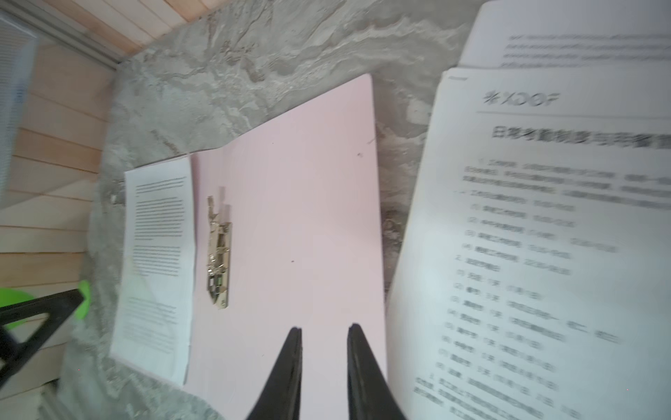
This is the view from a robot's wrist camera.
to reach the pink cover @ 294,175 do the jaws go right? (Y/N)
N

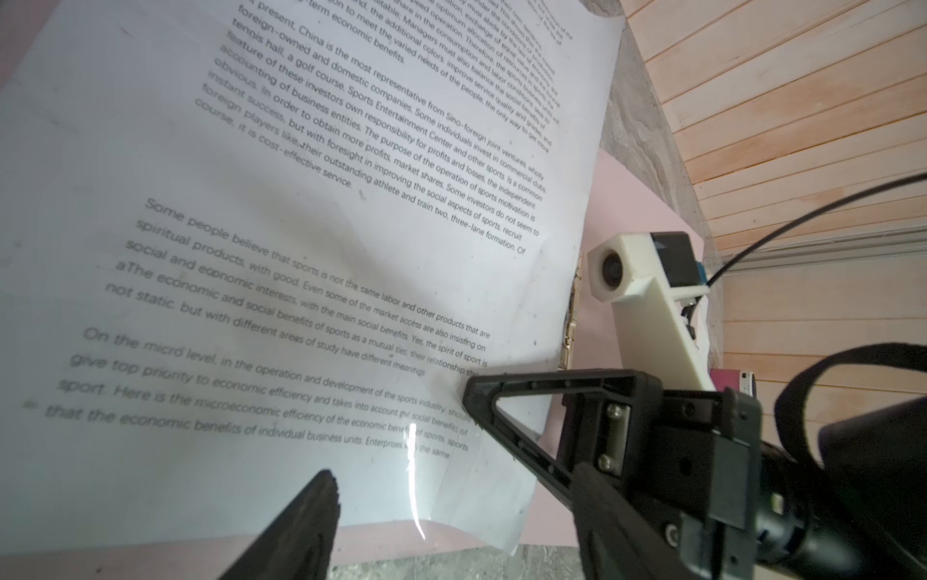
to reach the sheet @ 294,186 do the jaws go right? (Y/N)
N

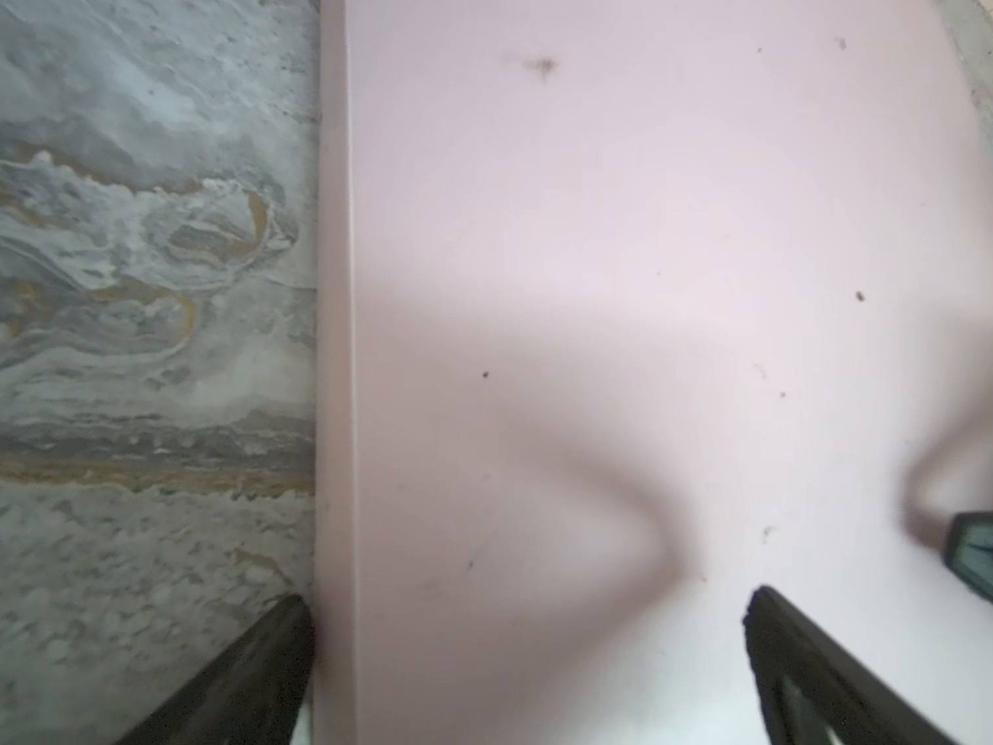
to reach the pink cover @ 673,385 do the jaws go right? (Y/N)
Y

